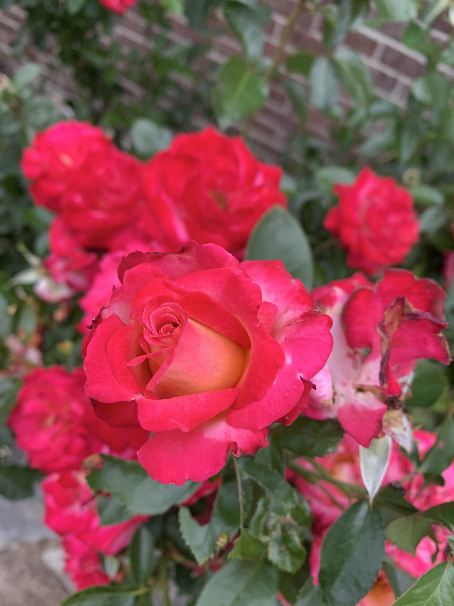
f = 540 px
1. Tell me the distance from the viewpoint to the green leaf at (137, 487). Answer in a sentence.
The distance from the camera to the green leaf at (137, 487) is 27.0 cm.
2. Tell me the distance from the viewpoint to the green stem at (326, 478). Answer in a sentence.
The distance from the camera to the green stem at (326, 478) is 25.8 cm.
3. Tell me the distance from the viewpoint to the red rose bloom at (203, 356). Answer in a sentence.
The distance from the camera to the red rose bloom at (203, 356) is 18.8 cm.
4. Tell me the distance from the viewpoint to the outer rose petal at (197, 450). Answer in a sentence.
The distance from the camera to the outer rose petal at (197, 450) is 18.5 cm.
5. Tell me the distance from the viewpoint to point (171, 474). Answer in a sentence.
The distance from the camera to point (171, 474) is 18.2 cm.
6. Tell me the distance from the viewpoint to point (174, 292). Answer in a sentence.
The distance from the camera to point (174, 292) is 18.4 cm.
